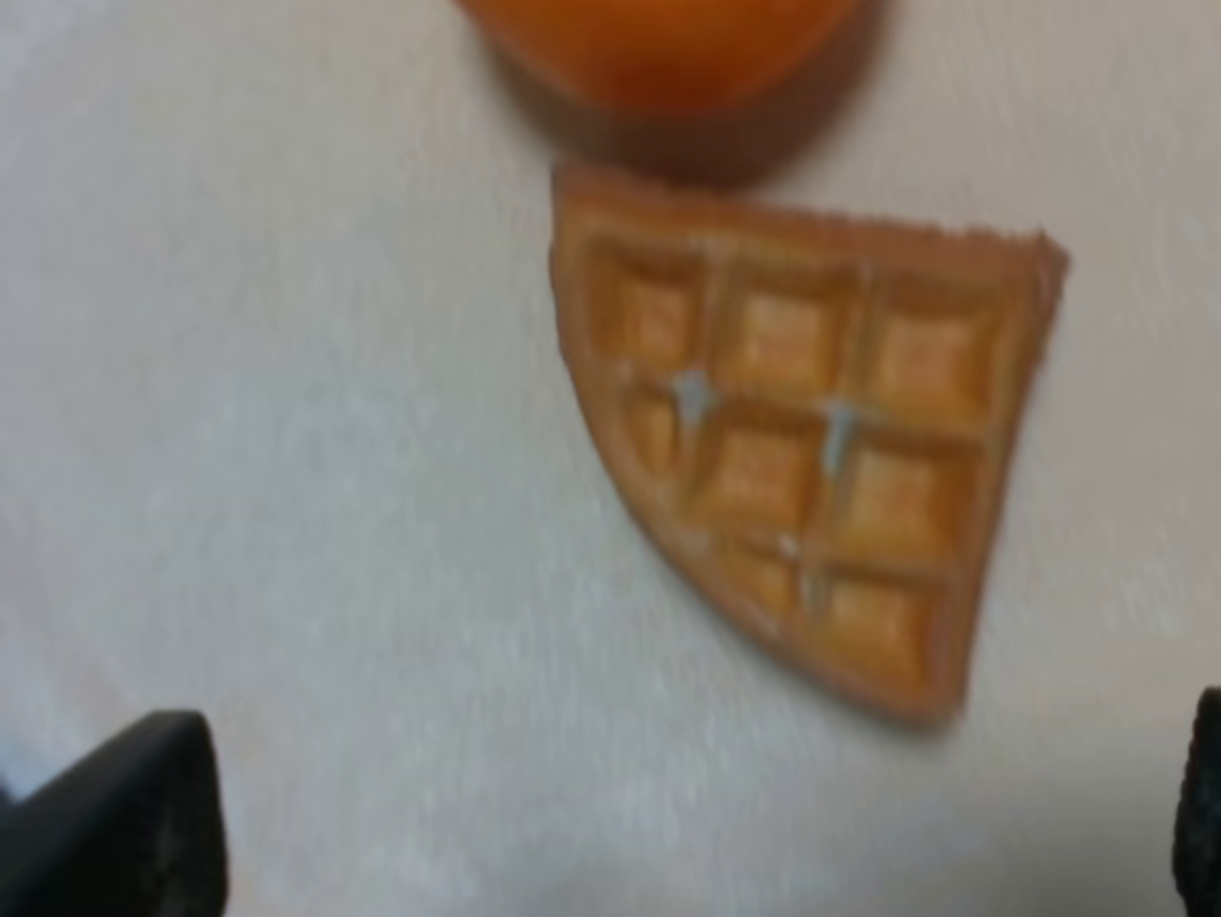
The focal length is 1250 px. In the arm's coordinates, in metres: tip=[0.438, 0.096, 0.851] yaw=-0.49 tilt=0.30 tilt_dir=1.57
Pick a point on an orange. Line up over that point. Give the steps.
Orange: pixel (658, 17)
Going straight down, the gripper lands at: (732, 593)
Offset right in the picture ≈ -0.011 m
Offset up in the picture ≈ 0.084 m
Picture right, in the arm's axes = (cos(yaw), sin(yaw)) = (cos(-0.49), sin(-0.49)) = (0.882, -0.471)
Picture up, in the arm's axes = (-sin(yaw), cos(yaw)) = (0.471, 0.882)
Move = offset right × picture right + offset up × picture up = -0.011 × (0.882, -0.471) + 0.084 × (0.471, 0.882) = (0.030, 0.079) m
New position = tip + move = (0.438, 0.096) + (0.030, 0.079) = (0.468, 0.175) m
Length of the move = √(0.030² + 0.079²) = 0.085 m
Lined up already (within 0.02 m)? 0.085 ≥ 0.02, so no
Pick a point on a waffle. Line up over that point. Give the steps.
Waffle: pixel (812, 480)
Going straight down, the gripper lands at: (732, 593)
Offset right in the picture ≈ 0.012 m
Offset up in the picture ≈ 0.019 m
Picture right, in the arm's axes = (cos(yaw), sin(yaw)) = (cos(-0.49), sin(-0.49)) = (0.882, -0.471)
Picture up, in the arm's axes = (-sin(yaw), cos(yaw)) = (0.471, 0.882)
Move = offset right × picture right + offset up × picture up = 0.012 × (0.882, -0.471) + 0.019 × (0.471, 0.882) = (0.020, 0.011) m
New position = tip + move = (0.438, 0.096) + (0.020, 0.011) = (0.458, 0.107) m
Length of the move = √(0.020² + 0.011²) = 0.023 m
Lined up already (within 0.02 m)? 0.023 ≥ 0.02, so no
